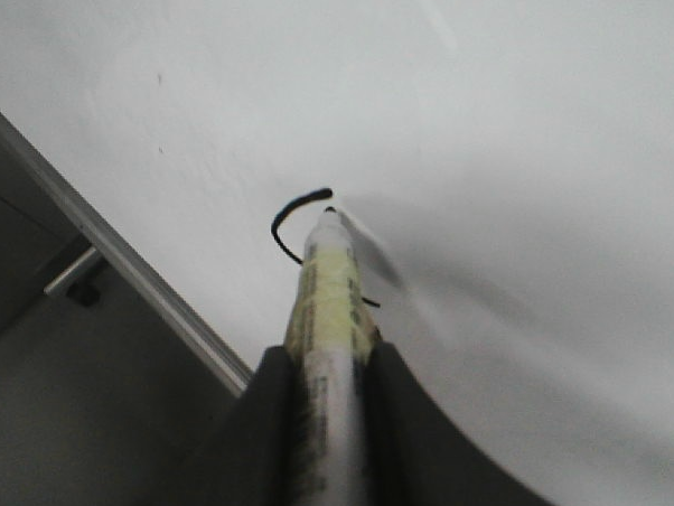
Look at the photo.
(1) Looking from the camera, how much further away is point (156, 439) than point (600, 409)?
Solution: Around 38.6 in.
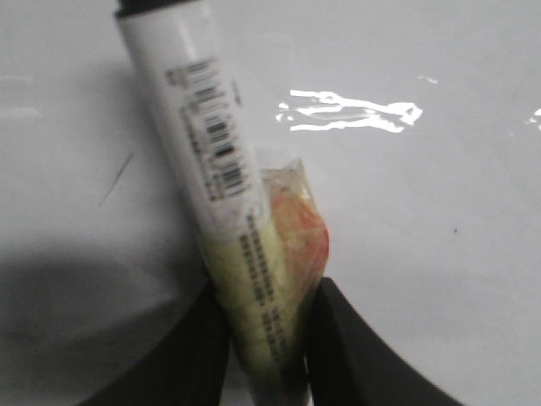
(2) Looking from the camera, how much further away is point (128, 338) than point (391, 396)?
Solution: Around 2.2 in.
